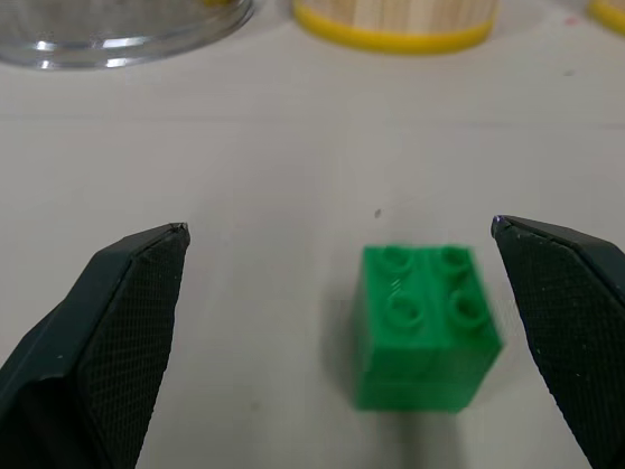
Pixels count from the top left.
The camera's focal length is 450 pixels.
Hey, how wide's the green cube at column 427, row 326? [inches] 1.2 inches or so.
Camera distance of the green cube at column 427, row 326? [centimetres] Maybe 10.5 centimetres.
